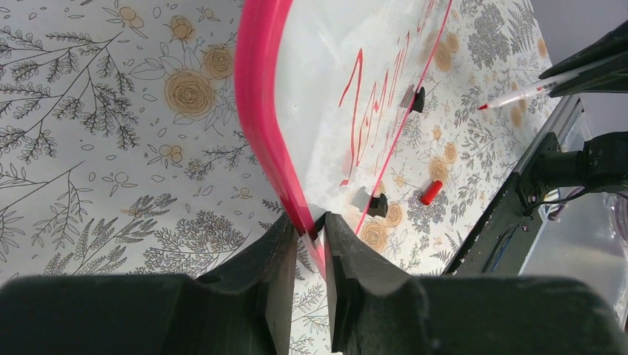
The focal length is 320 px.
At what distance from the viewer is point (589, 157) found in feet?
1.664

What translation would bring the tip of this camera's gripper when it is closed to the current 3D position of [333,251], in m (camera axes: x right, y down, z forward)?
(0.008, 0.002, -0.053)

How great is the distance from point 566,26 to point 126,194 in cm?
88.8

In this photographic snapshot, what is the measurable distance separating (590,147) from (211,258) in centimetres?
60.2

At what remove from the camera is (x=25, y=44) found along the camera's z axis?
0.206 metres

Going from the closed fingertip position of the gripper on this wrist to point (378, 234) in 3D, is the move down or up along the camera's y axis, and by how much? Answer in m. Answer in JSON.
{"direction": "down", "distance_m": 0.042}

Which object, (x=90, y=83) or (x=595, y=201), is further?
(x=595, y=201)

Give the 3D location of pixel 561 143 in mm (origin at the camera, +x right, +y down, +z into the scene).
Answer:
(525, -81, 671)

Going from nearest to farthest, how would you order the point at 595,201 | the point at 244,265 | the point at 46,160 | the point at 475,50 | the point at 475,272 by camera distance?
1. the point at 244,265
2. the point at 46,160
3. the point at 475,272
4. the point at 475,50
5. the point at 595,201

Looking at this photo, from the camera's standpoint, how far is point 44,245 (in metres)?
0.203

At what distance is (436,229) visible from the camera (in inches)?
16.56

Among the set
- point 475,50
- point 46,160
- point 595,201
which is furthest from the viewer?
point 595,201

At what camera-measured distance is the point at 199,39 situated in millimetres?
269

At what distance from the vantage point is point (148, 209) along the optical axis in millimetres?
237

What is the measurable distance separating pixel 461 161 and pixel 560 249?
356mm

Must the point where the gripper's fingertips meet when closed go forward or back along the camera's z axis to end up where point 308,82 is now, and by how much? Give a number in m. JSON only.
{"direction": "back", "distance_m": 0.062}

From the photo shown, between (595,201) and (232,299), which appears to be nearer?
(232,299)

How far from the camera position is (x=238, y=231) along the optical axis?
274mm

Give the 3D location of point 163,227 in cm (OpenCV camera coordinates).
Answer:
(-11.6, 3.6, 24.2)

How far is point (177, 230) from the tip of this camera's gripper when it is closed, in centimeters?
14.5

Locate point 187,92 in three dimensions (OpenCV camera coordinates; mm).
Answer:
(-105, -73, 260)

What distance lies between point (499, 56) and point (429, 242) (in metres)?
0.378

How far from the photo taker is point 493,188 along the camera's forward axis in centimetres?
50.8

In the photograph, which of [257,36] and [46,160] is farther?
[46,160]

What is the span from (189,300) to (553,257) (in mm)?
748

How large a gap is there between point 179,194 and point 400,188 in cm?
25.2

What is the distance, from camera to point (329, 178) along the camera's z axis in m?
0.138
